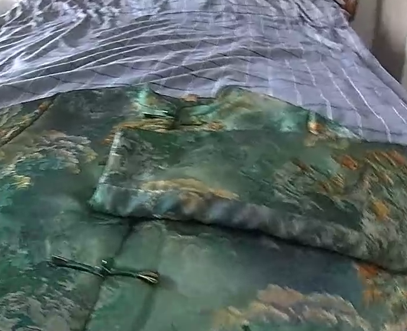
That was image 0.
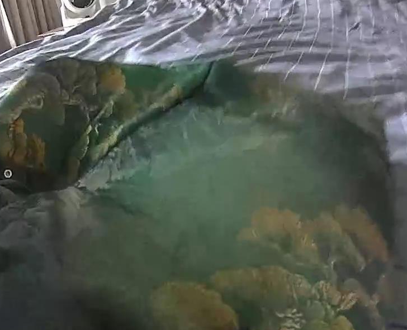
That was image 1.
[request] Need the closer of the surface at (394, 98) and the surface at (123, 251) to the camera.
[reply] The surface at (123, 251).
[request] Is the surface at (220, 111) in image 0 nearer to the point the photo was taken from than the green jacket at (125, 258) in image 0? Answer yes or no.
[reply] No.
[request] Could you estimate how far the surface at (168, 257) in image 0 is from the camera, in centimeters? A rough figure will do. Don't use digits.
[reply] Twenty-seven centimetres.
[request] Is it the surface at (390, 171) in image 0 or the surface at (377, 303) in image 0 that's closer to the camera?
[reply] The surface at (377, 303) in image 0.
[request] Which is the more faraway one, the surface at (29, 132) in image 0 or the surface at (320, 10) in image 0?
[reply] The surface at (320, 10) in image 0.
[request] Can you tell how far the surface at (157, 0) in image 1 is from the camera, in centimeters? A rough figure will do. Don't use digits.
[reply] One hundred thirty-one centimetres.
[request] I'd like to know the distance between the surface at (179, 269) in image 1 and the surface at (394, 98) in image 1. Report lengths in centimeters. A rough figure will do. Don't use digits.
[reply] Fifty centimetres.
